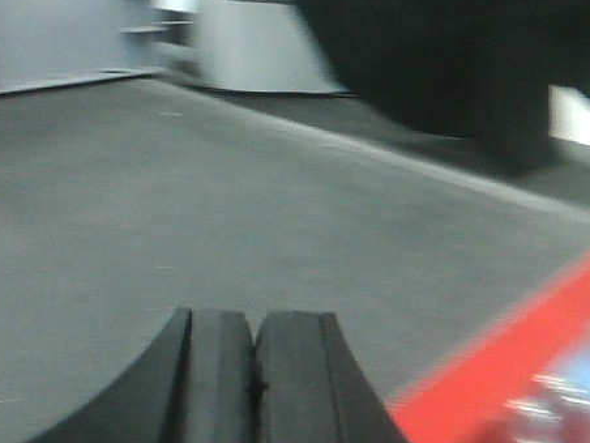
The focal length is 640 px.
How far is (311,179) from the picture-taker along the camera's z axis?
2.183 feet

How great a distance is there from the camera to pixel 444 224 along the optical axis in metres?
0.59

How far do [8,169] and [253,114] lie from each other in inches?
14.61

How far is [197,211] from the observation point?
55.4 cm

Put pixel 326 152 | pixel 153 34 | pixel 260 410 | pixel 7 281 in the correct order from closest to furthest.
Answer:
1. pixel 260 410
2. pixel 7 281
3. pixel 326 152
4. pixel 153 34

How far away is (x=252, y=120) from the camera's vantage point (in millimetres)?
856

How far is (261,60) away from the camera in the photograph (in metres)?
1.00

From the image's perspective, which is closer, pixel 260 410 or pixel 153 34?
pixel 260 410

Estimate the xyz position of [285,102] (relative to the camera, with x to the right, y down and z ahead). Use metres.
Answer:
(-0.015, -0.179, 0.969)

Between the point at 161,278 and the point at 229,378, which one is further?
the point at 161,278

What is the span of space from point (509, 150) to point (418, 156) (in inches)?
3.90

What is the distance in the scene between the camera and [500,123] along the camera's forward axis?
2.361 ft

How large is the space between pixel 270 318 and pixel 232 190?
1.672ft

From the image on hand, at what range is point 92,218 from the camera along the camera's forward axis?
1.684ft

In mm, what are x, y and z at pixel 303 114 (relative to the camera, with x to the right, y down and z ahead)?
(12, -150, 902)

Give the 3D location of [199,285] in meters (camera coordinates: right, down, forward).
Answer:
(-0.065, 0.043, 0.434)

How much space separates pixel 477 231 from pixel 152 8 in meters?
0.59

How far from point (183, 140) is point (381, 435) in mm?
692

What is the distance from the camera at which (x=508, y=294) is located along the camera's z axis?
47.5 cm

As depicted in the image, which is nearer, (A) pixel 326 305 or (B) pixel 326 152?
(A) pixel 326 305

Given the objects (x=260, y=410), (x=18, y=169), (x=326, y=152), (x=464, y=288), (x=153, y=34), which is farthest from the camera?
(x=153, y=34)

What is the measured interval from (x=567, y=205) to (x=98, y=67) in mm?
635

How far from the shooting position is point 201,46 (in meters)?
0.96
